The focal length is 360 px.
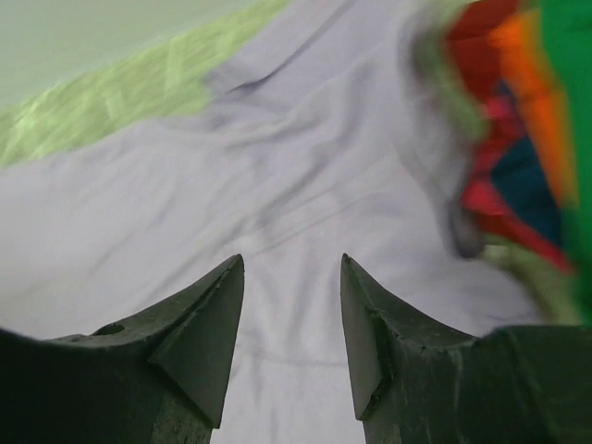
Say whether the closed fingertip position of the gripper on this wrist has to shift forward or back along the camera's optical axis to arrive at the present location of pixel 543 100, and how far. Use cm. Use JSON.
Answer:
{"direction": "forward", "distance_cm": 3.8}

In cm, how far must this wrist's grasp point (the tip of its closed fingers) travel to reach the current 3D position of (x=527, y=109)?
15.8

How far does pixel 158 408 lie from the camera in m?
0.065

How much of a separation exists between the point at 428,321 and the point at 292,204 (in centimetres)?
23.7

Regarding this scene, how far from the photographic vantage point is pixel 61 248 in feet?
1.226

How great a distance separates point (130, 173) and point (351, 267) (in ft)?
1.007

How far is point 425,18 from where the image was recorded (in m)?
0.301

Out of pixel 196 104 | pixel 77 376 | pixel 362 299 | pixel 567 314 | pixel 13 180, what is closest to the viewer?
pixel 77 376

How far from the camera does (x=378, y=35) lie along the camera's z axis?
1.016 feet

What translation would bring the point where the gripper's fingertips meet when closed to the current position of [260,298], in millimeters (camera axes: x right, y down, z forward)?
(-32, 49, 164)

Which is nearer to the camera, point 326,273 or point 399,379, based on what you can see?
point 399,379

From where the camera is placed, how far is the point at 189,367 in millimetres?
82

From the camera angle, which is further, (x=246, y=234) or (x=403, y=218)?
(x=246, y=234)

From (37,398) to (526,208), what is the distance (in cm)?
24.2

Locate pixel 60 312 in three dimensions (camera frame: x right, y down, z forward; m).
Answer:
(-0.247, 0.094, 0.366)

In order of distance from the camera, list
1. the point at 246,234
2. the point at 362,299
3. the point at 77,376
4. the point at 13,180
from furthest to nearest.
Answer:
1. the point at 13,180
2. the point at 246,234
3. the point at 362,299
4. the point at 77,376

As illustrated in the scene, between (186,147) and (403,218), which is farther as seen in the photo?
(186,147)

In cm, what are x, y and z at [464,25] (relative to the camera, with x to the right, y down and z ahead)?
(12.3, -14.8, 27.3)

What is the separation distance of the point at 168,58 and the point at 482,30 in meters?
0.285

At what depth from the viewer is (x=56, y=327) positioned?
36.5 cm

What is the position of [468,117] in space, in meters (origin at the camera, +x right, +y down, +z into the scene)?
(0.130, -0.081, 0.284)

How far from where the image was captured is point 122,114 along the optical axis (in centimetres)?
37.1

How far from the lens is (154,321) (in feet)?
0.271

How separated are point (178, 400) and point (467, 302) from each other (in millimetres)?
248

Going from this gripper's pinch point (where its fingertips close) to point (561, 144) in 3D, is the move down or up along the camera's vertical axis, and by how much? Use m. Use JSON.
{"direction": "up", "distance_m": 0.056}

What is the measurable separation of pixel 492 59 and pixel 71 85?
41.2 centimetres

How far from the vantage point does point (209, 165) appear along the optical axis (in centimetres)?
33.9
